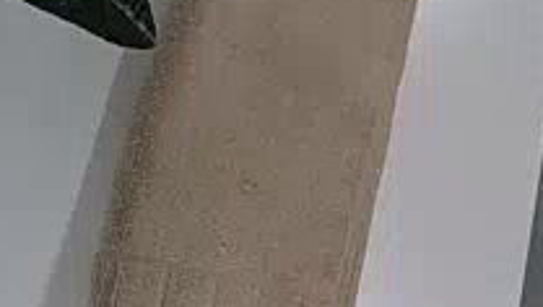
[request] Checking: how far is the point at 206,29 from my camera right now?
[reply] 32.2 cm
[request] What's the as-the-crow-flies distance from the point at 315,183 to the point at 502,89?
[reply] 21.8 cm
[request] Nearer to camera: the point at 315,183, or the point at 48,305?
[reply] the point at 48,305
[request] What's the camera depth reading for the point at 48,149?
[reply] 30.5 cm
